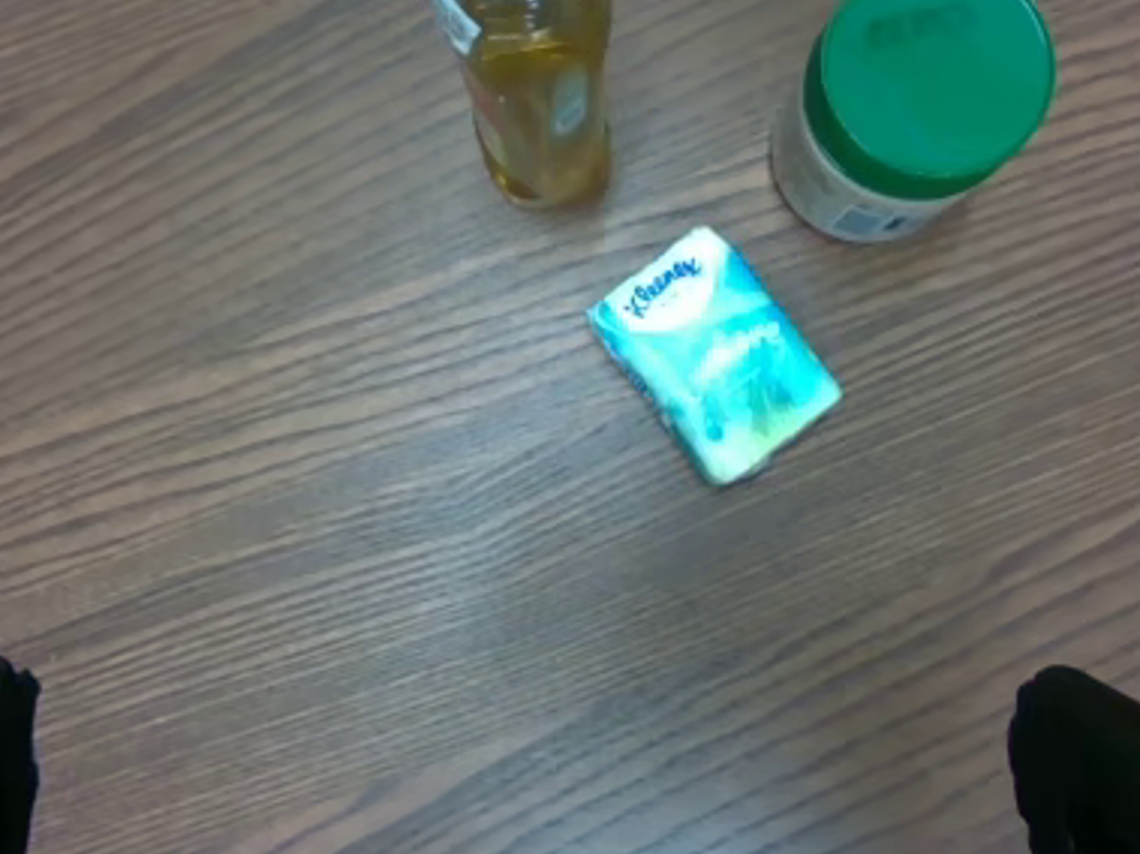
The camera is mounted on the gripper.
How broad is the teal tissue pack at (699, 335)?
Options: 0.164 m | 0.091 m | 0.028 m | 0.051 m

0.051 m

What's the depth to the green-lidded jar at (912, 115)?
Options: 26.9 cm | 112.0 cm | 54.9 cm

26.9 cm

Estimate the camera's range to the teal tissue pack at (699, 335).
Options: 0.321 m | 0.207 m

0.321 m

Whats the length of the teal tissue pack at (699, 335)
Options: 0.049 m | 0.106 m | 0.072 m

0.072 m

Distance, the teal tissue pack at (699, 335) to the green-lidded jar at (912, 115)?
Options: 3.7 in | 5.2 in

3.7 in

